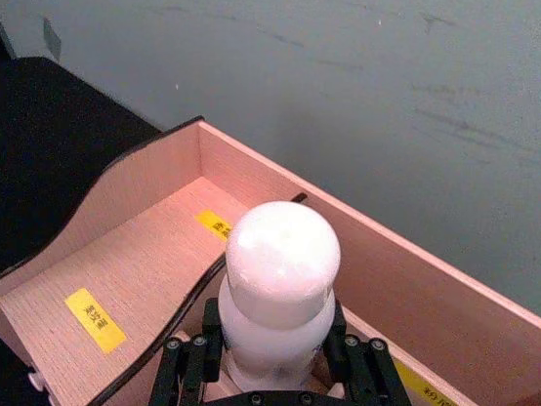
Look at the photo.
Input: More than 19 cm between the camera and the spot at x=275, y=157?
Output: yes
Input: When you look at this picture and think about how far things are from the camera, which would you say is nearer, the spot at x=179, y=69 or the spot at x=268, y=5?
Output: the spot at x=268, y=5
Input: Camera distance of the spot at x=211, y=185 in centimeters? Roughly is fine.
Output: 32 cm
Input: Compute the depth of the spot at x=280, y=110 in camera coordinates. In centimeters, please. Roughly is fine.
Output: 36 cm
Input: How far back from the lens is the spot at x=127, y=128 in centimeters? Roughly is fine.
Output: 53 cm
Input: Quick one: depth of the spot at x=213, y=27 in centimeters? Roughly is fine.
Output: 36 cm
